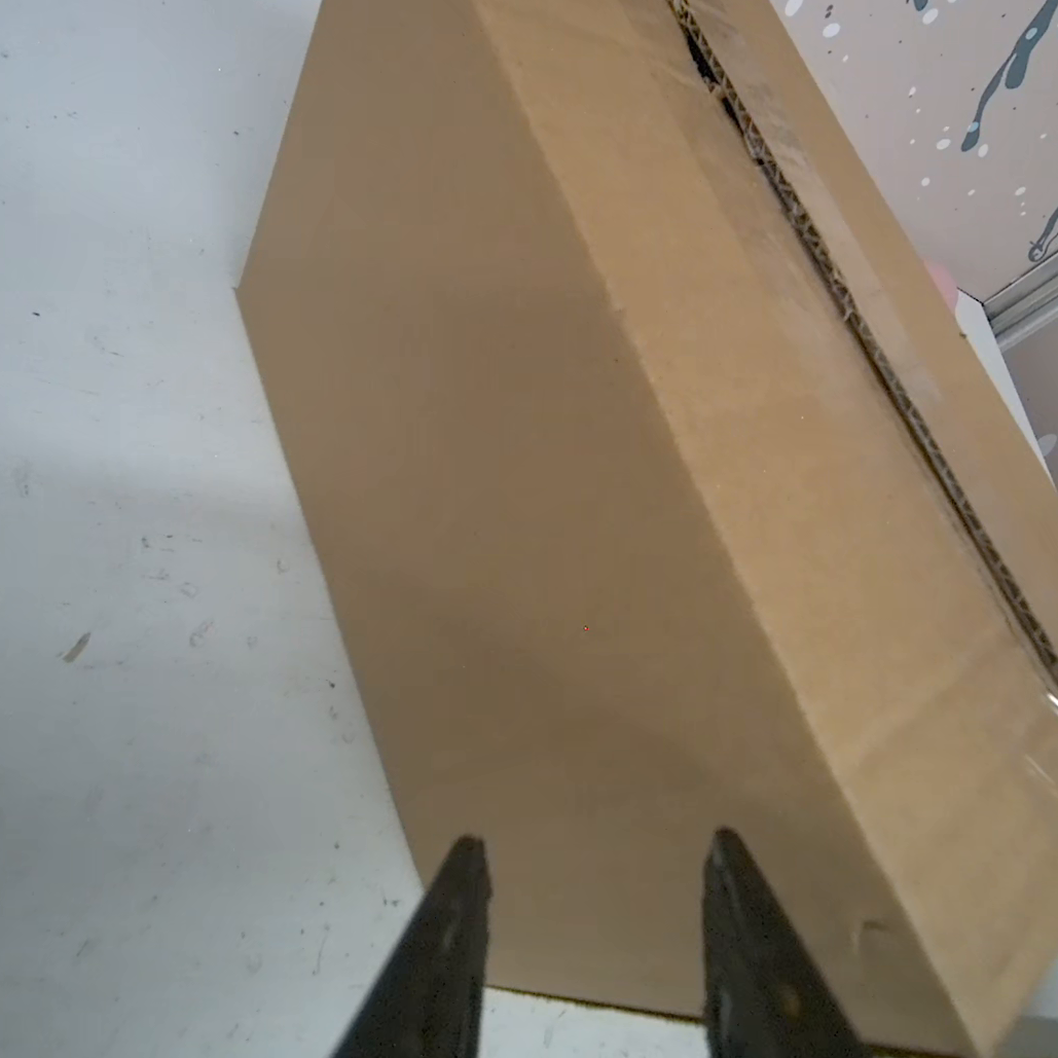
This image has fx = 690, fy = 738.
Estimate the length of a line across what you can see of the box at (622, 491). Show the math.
Actual size ≈ 19.6 cm
Edges: (349, 652), (943, 303)
Apparent size = sqrt((943 - 349)^2 + (652 - 303)^2) = 689 px
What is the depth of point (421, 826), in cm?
20.2
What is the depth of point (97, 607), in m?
0.194
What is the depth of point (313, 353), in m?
0.211
